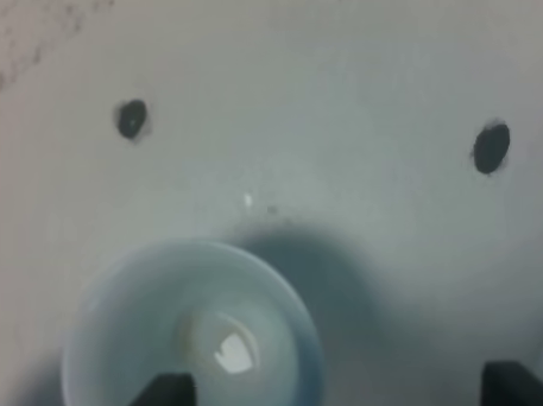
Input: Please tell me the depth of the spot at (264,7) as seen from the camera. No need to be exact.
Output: The camera is separated from the spot at (264,7) by 19 cm.
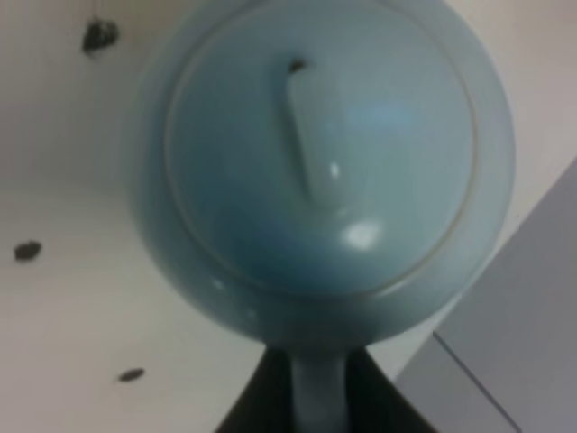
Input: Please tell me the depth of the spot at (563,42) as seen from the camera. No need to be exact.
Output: The camera is separated from the spot at (563,42) by 26 cm.
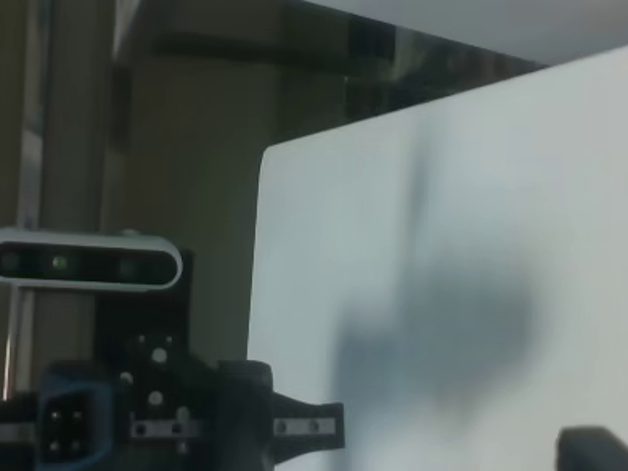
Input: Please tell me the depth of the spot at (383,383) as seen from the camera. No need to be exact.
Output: The camera is separated from the spot at (383,383) by 52 cm.
